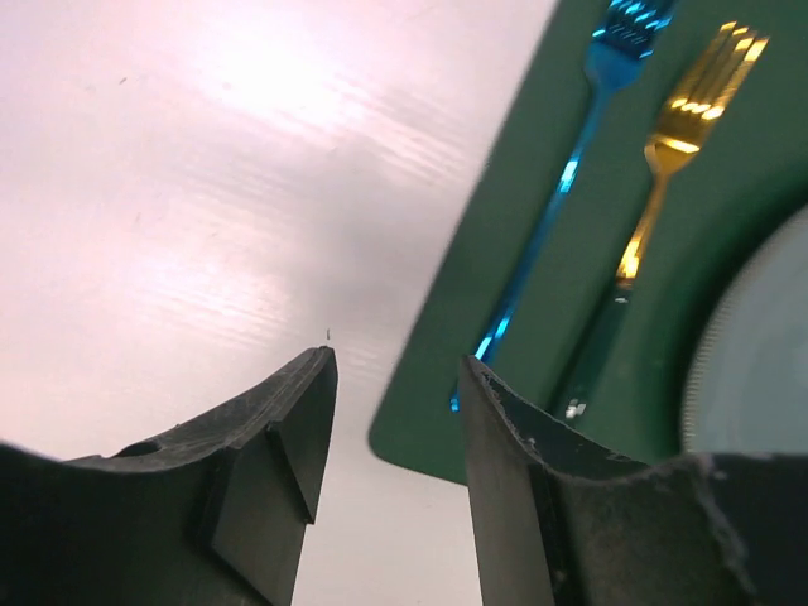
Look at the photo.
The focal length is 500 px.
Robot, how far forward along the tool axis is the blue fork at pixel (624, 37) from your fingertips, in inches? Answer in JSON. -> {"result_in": 5.1}
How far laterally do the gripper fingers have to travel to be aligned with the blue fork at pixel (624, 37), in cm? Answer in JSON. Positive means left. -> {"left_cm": -9.0}
